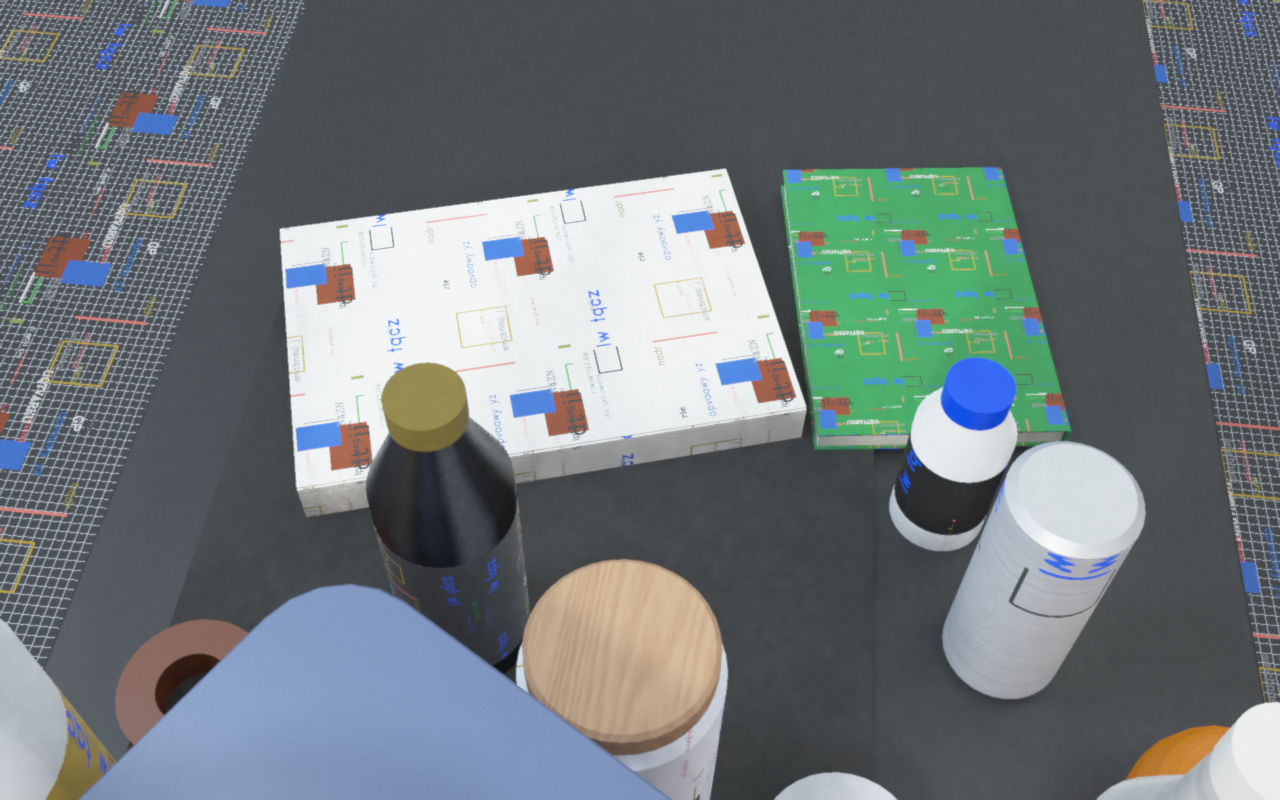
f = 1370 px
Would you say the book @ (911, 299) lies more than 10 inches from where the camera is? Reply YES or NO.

YES.

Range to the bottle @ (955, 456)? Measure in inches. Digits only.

23.6

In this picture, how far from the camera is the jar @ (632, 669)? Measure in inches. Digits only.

18.2

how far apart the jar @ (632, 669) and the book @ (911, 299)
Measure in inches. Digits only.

13.4

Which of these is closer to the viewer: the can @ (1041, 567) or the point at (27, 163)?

can @ (1041, 567)

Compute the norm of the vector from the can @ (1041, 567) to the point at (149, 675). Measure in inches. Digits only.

14.8

